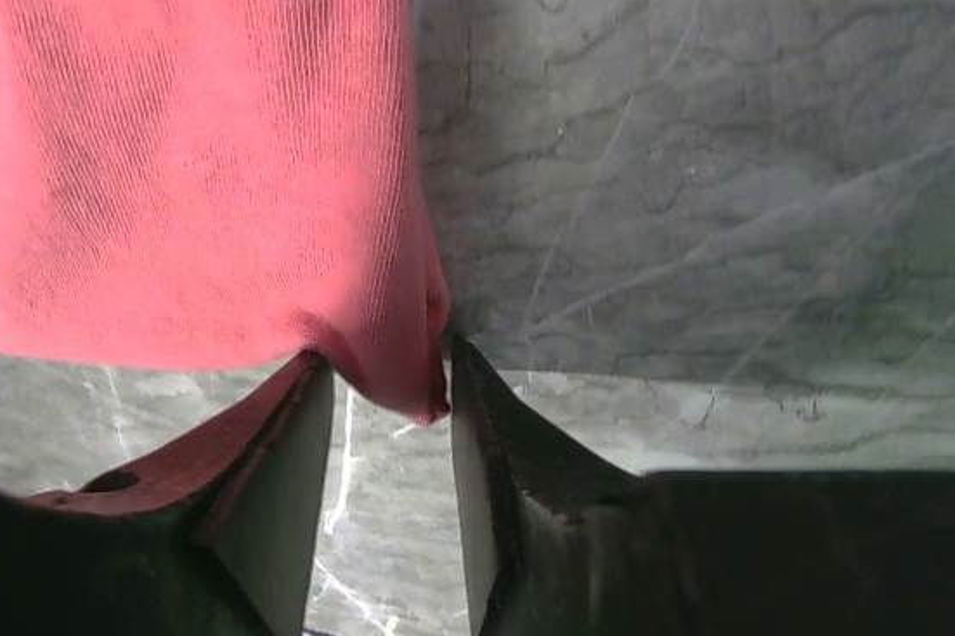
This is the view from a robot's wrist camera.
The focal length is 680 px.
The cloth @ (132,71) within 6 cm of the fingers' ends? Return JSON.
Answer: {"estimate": false}
